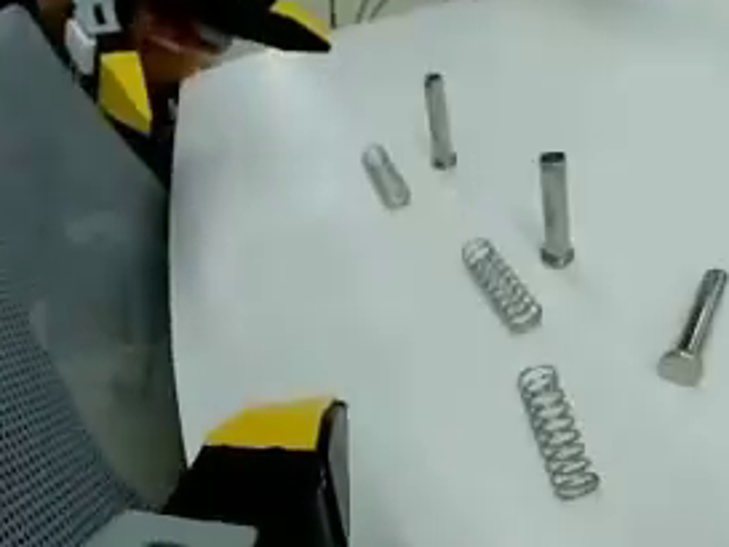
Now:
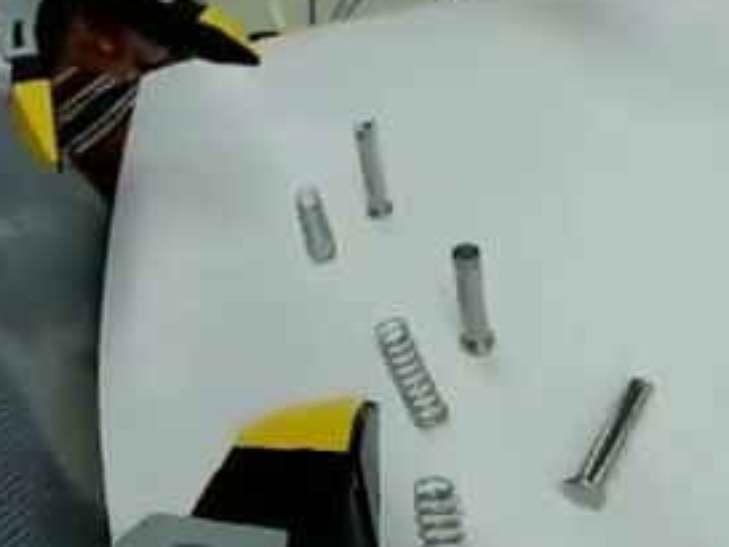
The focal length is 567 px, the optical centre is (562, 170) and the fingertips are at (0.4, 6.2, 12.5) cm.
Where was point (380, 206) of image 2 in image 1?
[445, 158]
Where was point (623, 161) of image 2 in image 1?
[666, 108]
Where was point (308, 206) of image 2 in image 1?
[376, 163]
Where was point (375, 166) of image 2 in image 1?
[441, 117]
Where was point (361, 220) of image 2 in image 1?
[428, 172]
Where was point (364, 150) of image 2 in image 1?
[432, 100]
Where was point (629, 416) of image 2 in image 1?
[712, 297]
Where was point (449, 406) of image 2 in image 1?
[542, 308]
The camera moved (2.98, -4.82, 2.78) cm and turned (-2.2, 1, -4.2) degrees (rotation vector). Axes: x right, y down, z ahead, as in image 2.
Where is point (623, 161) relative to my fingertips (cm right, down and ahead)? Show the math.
In image 1: (666, 108)
Lens distortion: small
Corrected for the turn = (666, 108) rotated by (2.2, -1, 4.2) degrees = (661, 94)
Shift in y = 94 - 161 = -67 px
Pixels from centre = 94 - 170 = -76 px
Depth = (focal length · move down - pixels from centre · move ahead) / shift = (567 · (-4.82) - (-76) · 2.78) / (-67) = (-2732.94 - (-211.28)) / (-67) = -2521.66 / (-67) = 37.6 cm
Right of the camera = (x - centre x) · depth / focal length = (623 - 562) · 37.6 / 567 = 4.0 cm
Down from the camera = (y - centre y) · depth / focal length = (161 - 170) · 37.6 / 567 = -0.6 cm
From the fingertips = (right, down, depth) - fingertips = (4.0, -0.6, 37.6) - (0.4, 6.2, 12.5) = (3.6, -6.8, 25.1) cm
Is that point where the fingertips would close? no
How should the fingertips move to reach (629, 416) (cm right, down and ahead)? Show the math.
In image 1: (712, 297)
Lens distortion: too large to triangulate
Depth ≈ 21.7 cm
Right of the camera ≈ 2.8 cm
Down from the camera ≈ 10.2 cm
From the fingertips = (right, down, depth) - fingertips = (2.8, 10.2, 21.7) - (0.4, 6.2, 12.5) = (2.4, 4.0, 9.2) cm
Is that point where the fingertips would close? no
